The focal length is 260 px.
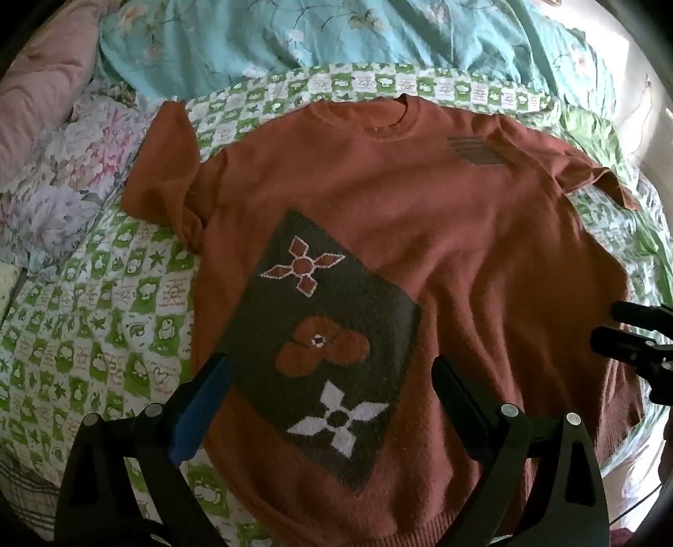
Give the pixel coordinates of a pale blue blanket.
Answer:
(294, 38)

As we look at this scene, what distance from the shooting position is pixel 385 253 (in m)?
0.231

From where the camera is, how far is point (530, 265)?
21.7 cm

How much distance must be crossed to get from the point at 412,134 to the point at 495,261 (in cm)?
23.4

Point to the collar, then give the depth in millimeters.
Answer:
(388, 120), 341 millimeters

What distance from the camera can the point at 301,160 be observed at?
29.6cm

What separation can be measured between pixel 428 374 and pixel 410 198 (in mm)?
183

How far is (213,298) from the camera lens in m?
0.213

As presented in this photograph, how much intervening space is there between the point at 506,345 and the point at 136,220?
46.7 centimetres

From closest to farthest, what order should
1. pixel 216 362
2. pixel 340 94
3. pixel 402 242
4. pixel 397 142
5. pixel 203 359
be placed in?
pixel 216 362 < pixel 203 359 < pixel 402 242 < pixel 397 142 < pixel 340 94

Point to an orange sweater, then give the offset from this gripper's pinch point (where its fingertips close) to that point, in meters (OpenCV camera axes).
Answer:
(420, 235), offset (0.088, -0.081, 0.110)

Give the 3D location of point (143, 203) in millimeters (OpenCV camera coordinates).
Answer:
(-267, -112, 287)

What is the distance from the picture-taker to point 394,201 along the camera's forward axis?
25.9cm

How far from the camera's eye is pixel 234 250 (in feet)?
0.759

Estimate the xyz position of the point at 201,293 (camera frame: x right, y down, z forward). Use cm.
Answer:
(-11.9, 1.0, 21.7)

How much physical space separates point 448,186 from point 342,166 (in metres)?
0.130

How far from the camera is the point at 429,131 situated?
1.112 ft

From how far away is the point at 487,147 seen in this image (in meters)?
0.312

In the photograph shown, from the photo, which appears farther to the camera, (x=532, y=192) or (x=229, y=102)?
(x=229, y=102)

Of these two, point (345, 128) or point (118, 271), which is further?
point (345, 128)
